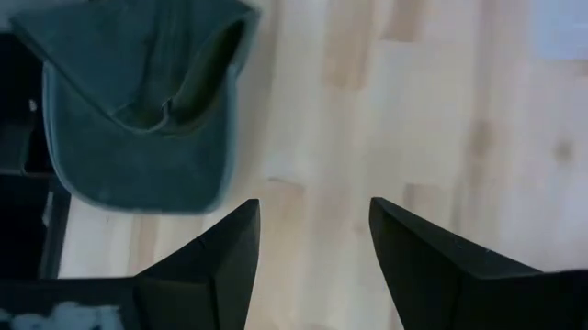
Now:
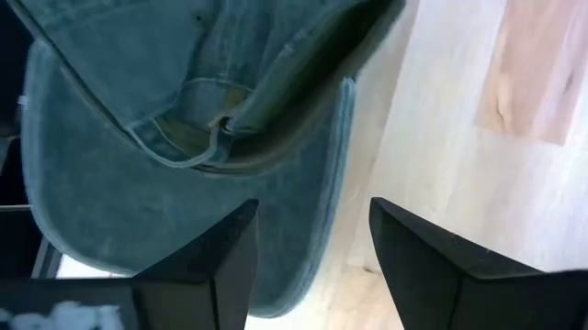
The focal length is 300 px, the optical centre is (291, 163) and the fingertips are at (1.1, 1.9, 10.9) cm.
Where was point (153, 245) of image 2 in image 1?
[135, 188]
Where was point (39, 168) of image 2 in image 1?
[56, 143]
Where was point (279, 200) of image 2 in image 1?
[209, 145]
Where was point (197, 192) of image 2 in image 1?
[159, 149]
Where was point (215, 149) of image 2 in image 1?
[167, 119]
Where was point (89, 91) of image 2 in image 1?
[81, 93]
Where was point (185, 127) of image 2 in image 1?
[146, 108]
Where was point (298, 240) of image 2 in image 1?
[218, 170]
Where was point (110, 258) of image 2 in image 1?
[107, 199]
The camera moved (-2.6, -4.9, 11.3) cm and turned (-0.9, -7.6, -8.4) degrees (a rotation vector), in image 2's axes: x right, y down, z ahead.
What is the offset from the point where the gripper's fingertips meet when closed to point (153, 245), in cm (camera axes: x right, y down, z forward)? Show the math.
In image 1: (135, 188)
Lens distortion: small
With the camera's turn undone = (135, 188) rotated by (0.9, 7.6, 8.4) degrees = (181, 163)
Parallax in y = 163 - 245 = -82 px
Pixels from centre = 163 - 163 = 0 px
Depth = (focal length * move down - pixels from centre * move ahead) / parallax = (300 * (-4.9) - 0 * 11.3) / (-82) = (-1470 - 0) / (-82) = -1470 / (-82) = 17.9 cm
Right of the camera = (x - centre x) * depth / focal length = (153 - 291) * 17.9 / 300 = -8.2 cm
Down from the camera = (y - centre y) * depth / focal length = (245 - 163) * 17.9 / 300 = 4.9 cm
From the fingertips = (right, down, depth) - fingertips = (-8.2, 4.9, 17.9) - (1.1, 1.9, 10.9) = (-9.3, 3.0, 7.0) cm
Between the fingers? no
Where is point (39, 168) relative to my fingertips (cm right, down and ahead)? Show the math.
In image 1: (56, 143)
Lens distortion: small
With the camera's turn undone = (56, 143) rotated by (0.9, 7.6, 8.4) degrees = (119, 112)
Parallax in x = 119 - 39 = 80 px
Pixels from centre = 119 - 291 = -172 px
Depth = (focal length * move right - pixels from centre * move ahead) / parallax = (300 * (-2.6) - (-172) * 11.3) / 80 = (-780 - (-1943.6)) / 80 = 1163.6 / 80 = 14.5 cm
Right of the camera ~ -12.4 cm
Down from the camera ~ 0.2 cm
From the fingertips = (right, down, depth) - fingertips = (-12.4, 0.2, 14.5) - (1.1, 1.9, 10.9) = (-13.5, -1.7, 3.6) cm
Between the fingers? no
